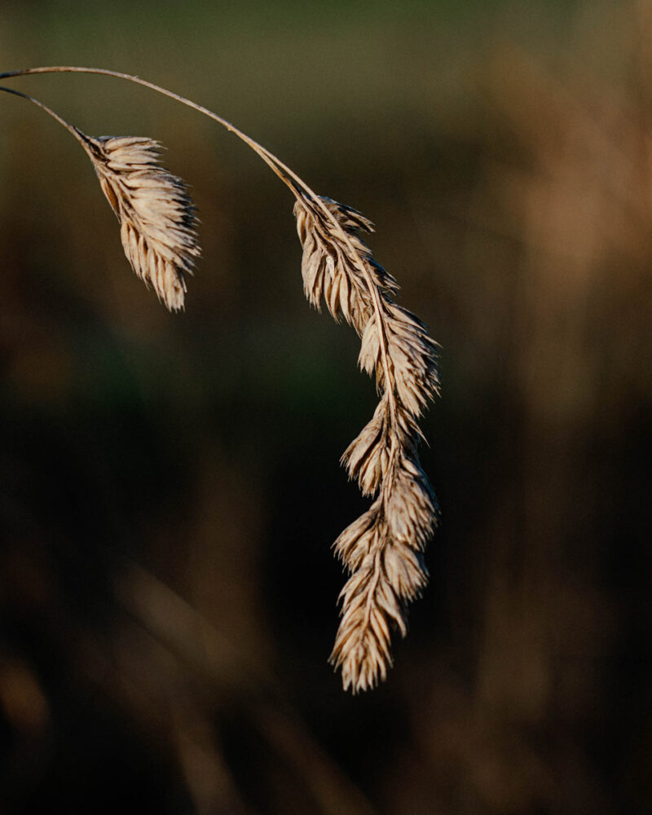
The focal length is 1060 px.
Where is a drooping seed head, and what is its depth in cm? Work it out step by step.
Location: (147, 213)
Endpoints: (115, 136), (182, 307)
Apparent size = sqrt((182 - 115)^2 + (307 - 136)^2) = 184 px
True size ≈ 2.1 cm
Distance = focal length * true size / apparent size = 1060 * 2.1 / 184 = 12.1 cm
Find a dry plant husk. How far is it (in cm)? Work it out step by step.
Location: (380, 441)
Endpoints: (351, 209), (384, 677)
Apparent size = sqrt((384 - 351)^2 + (677 - 209)^2) = 469 px
True size ≈ 5.3 cm
Distance = focal length * true size / apparent size = 1060 * 5.3 / 469 = 12.0 cm
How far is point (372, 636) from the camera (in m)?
0.12
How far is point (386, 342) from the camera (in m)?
0.12
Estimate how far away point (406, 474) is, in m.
0.12
